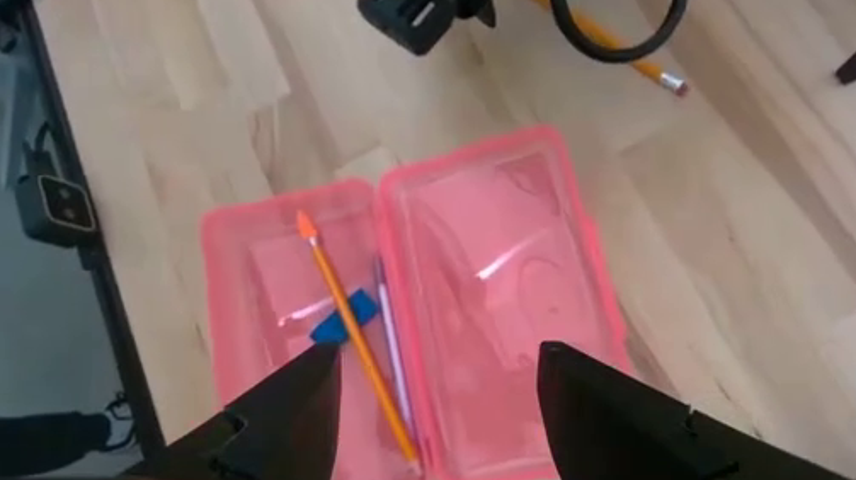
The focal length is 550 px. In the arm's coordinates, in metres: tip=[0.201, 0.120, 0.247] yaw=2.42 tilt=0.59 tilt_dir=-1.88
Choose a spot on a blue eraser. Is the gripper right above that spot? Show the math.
Blue eraser: at (334, 322)
Spot straight below the gripper: (514, 365)
Error right in the image ≈ -0.121 m
Error up in the image ≈ 0.030 m
Image right, in the arm's axes = (cos(yaw), sin(yaw)) = (cos(2.42), sin(2.42)) = (-0.751, 0.661)
Image up, in the arm's axes = (-sin(yaw), cos(yaw)) = (-0.661, -0.751)
Move = error right * image right + error up * image up = -0.121 * (-0.751, 0.661) + 0.030 * (-0.661, -0.751) = (0.071, -0.103) m
Goal = tip + move = (0.201, 0.120) + (0.071, -0.103) = (0.272, 0.017) m
Length of the move = sqrt(0.071^2 + (-0.103)^2) = 0.125 m
Lined up (within 0.02 m)? 0.125 >= 0.02, so no
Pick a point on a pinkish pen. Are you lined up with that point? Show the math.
Pinkish pen: at (393, 358)
Spot straight below the gripper: (514, 365)
Error right in the image ≈ -0.080 m
Error up in the image ≈ 0.005 m
Image right, in the arm's axes = (cos(yaw), sin(yaw)) = (cos(2.42), sin(2.42)) = (-0.751, 0.661)
Image up, in the arm's axes = (-sin(yaw), cos(yaw)) = (-0.661, -0.751)
Move = error right * image right + error up * image up = -0.080 * (-0.751, 0.661) + 0.005 * (-0.661, -0.751) = (0.057, -0.057) m
Goal = tip + move = (0.201, 0.120) + (0.057, -0.057) = (0.258, 0.063) m
Length of the move = sqrt(0.057^2 + (-0.057)^2) = 0.081 m
Lined up (within 0.02 m)? 0.081 >= 0.02, so no
